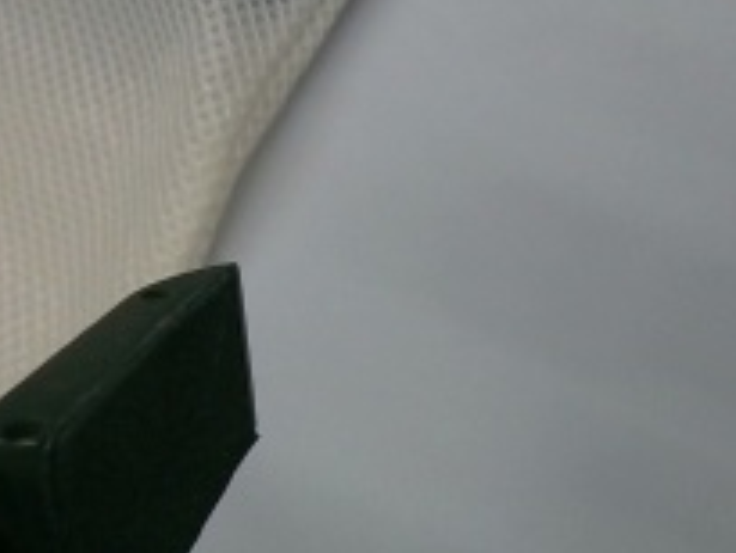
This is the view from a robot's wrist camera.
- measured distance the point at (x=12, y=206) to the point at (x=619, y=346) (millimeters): 155
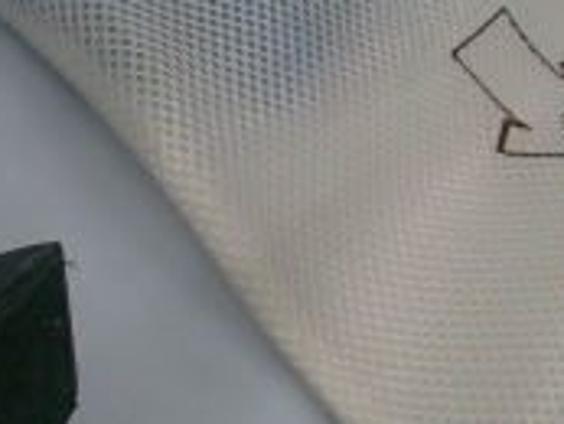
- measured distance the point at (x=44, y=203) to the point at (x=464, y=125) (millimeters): 144
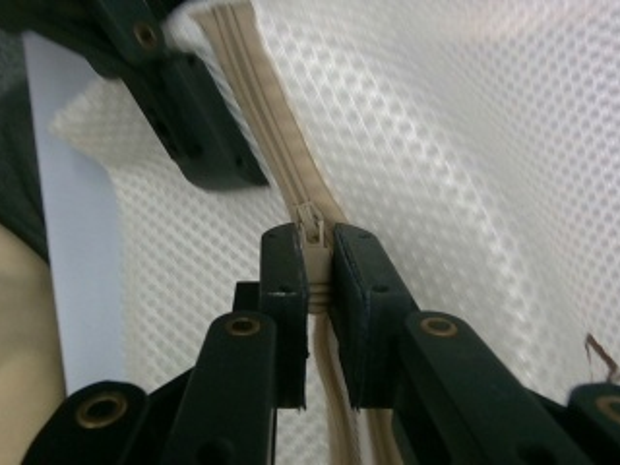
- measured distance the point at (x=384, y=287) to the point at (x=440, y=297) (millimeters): 29
